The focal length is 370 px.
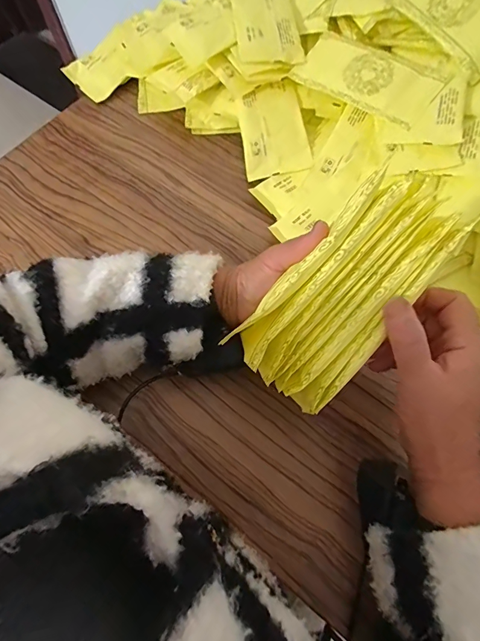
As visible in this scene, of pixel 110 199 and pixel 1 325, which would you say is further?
pixel 110 199

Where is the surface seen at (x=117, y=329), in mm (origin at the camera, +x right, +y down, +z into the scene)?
(-103, 7, 313)

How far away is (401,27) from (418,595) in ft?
1.972

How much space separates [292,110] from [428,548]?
0.497 metres

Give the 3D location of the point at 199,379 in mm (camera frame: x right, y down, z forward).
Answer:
(-42, 63, 393)

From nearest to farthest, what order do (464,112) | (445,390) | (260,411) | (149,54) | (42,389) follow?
(42,389), (445,390), (260,411), (464,112), (149,54)

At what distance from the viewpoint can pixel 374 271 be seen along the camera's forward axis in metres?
0.252

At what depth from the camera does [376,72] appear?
1.481ft

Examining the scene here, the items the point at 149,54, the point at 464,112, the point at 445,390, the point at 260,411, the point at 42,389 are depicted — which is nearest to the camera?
the point at 42,389

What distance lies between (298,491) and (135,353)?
0.200 m

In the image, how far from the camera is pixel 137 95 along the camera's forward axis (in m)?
0.546

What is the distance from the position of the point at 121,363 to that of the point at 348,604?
11.02 inches

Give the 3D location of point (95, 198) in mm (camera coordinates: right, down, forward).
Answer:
(-185, -157, 477)

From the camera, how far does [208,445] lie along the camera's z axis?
37.8cm

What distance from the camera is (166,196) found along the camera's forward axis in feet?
1.563

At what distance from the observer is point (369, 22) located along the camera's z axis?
1.539 feet

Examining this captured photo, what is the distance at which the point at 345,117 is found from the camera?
466 mm

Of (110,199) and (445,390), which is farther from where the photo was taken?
(110,199)

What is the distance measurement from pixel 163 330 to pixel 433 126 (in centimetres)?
38.4

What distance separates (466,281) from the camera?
411 mm

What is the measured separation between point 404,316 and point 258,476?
217mm

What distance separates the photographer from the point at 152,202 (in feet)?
1.548

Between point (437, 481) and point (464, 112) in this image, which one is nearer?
point (437, 481)
